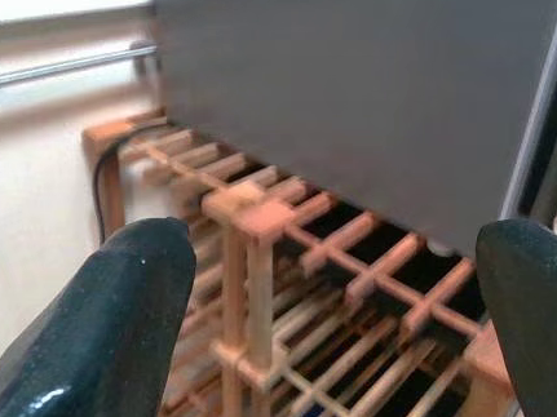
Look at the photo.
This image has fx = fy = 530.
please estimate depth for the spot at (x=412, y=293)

approx. 39.6 centimeters

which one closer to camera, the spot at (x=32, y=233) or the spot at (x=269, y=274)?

the spot at (x=269, y=274)

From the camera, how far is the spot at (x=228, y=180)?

approx. 55.6 centimeters

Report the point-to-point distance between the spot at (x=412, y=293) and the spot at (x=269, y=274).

approx. 14.1 centimeters

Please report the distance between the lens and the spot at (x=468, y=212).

approx. 39.4 centimeters

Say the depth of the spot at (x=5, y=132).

approx. 54.4 centimeters

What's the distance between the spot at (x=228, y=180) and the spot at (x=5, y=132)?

approx. 23.1 centimeters

